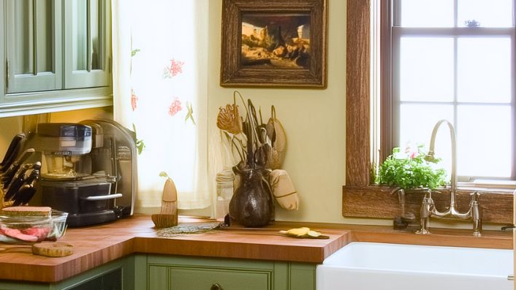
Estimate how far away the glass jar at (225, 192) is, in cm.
494.5
